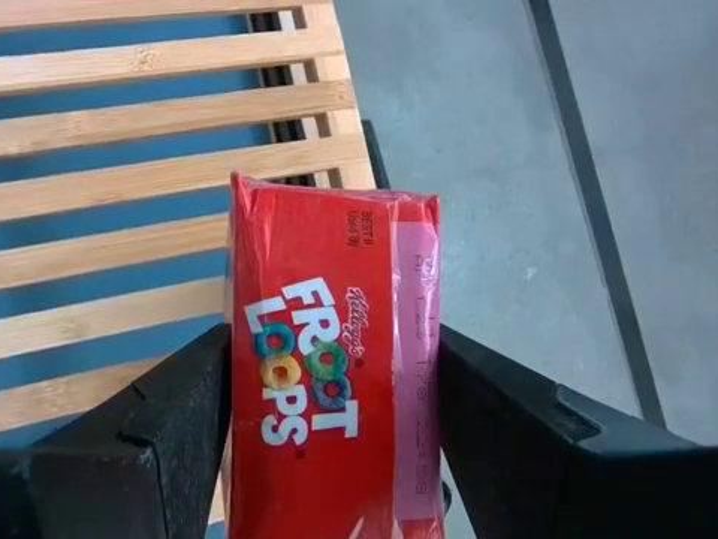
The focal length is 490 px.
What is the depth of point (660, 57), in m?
1.686
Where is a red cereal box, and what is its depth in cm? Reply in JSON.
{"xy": [334, 434], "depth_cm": 8.8}
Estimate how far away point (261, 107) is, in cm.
22.7
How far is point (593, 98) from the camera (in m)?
1.595
